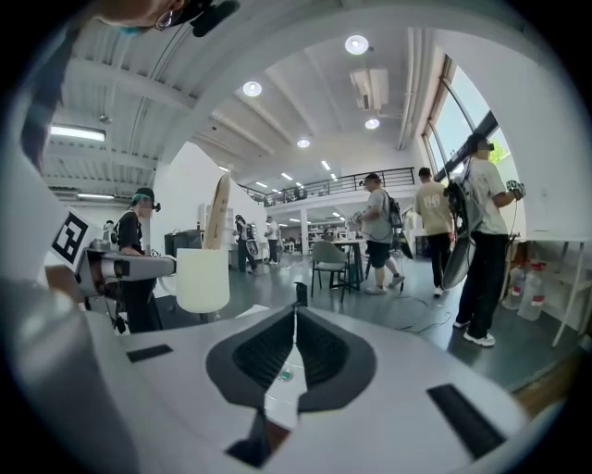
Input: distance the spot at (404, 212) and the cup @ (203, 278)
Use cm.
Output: Close to 835.7 cm.
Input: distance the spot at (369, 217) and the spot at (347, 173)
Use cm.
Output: Close to 537.2 cm.
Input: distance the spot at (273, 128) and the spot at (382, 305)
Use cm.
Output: Close to 791.6 cm.
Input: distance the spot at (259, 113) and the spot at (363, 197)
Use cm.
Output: Close to 575.0 cm.
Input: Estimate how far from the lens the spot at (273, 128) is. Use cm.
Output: About 579.7 cm.
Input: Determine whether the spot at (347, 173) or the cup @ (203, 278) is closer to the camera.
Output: It's the cup @ (203, 278).
